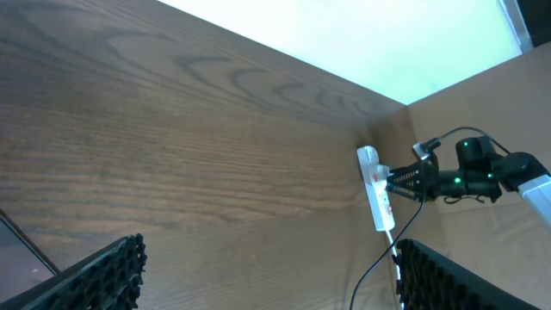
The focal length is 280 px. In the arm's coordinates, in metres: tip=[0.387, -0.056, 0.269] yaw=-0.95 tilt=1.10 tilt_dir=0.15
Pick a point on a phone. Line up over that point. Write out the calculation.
Phone: pixel (27, 268)
Going straight down, the gripper lands at: (95, 277)
Offset right in the image: about -0.055 m
Offset up in the image: about 0.006 m
Image right, in the arm's axes = (cos(yaw), sin(yaw)) = (cos(-0.95), sin(-0.95)) = (0.582, -0.813)
Image up, in the arm's axes = (-sin(yaw), cos(yaw)) = (0.813, 0.582)
Move = offset right * image right + offset up * image up = -0.055 * (0.582, -0.813) + 0.006 * (0.813, 0.582) = (-0.027, 0.048) m
New position = tip + move = (0.387, -0.056) + (-0.027, 0.048) = (0.360, -0.008) m
Distance to move = sqrt((-0.027)^2 + 0.048^2) = 0.055 m
Lined up already (within 0.02 m)? 0.055 >= 0.02, so no
